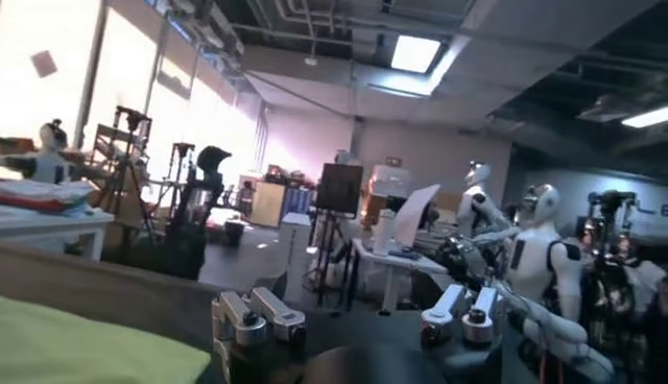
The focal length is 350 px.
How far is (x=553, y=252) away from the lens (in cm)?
164.2

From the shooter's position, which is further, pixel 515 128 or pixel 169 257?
pixel 515 128

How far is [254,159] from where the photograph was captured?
8.034 metres

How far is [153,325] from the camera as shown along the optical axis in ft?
1.490

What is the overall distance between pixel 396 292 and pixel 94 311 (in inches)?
48.89

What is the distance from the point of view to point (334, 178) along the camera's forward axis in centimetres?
239.9

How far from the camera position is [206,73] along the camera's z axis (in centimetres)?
724.1

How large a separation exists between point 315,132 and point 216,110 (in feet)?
7.616

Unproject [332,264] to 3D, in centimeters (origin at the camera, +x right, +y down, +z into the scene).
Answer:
(-3.9, 77.0, 396.6)

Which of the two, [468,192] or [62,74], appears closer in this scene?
[468,192]

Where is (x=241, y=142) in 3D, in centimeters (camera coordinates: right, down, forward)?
(-220.3, -129.2, 802.5)

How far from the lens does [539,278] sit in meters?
1.687

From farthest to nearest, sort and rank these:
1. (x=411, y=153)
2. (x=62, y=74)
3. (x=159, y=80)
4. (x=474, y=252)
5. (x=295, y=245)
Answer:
(x=411, y=153) > (x=159, y=80) > (x=62, y=74) > (x=474, y=252) > (x=295, y=245)

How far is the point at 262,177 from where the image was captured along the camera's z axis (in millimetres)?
8085

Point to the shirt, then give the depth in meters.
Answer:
[90,350], 0.364 meters

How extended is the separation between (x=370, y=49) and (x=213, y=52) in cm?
331.1

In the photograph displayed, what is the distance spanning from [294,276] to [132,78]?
546.0 centimetres

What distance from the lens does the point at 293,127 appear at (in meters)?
8.181
